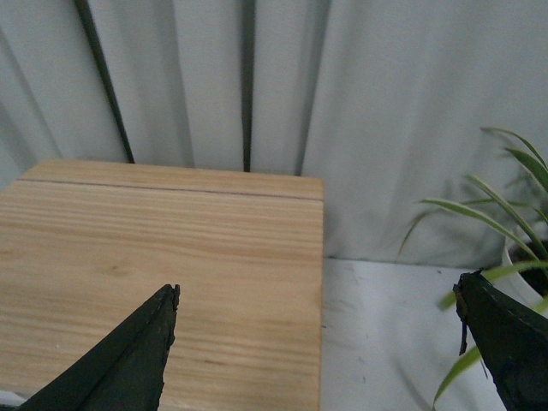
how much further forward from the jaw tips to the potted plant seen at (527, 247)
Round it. 25 cm
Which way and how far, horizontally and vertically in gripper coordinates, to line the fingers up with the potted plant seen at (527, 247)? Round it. right: 29 cm, down: 17 cm
